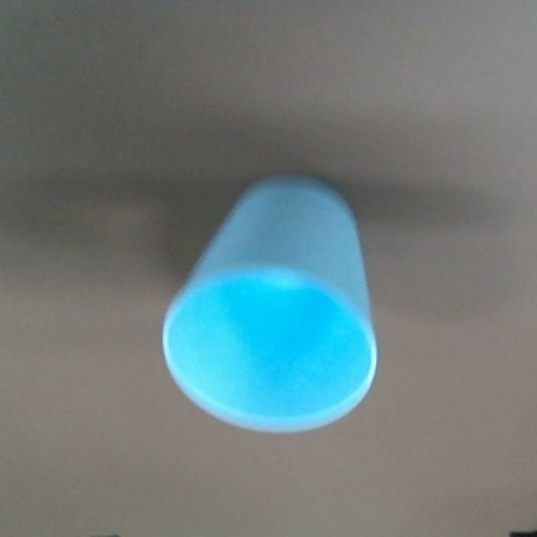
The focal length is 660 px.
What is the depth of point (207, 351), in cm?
27.3
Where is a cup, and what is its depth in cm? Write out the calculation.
Location: (268, 326)
Endpoints: (248, 192), (281, 432)
Size in pixels = √((281 − 248)² + (432 − 192)²) = 242 px
Actual size ≈ 10.4 cm
Distance from the camera = focal length × actual size ÷ size in pixels = 660 × 10.4 ÷ 242 = 28.4 cm
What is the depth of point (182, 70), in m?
0.26
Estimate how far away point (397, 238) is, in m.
0.31
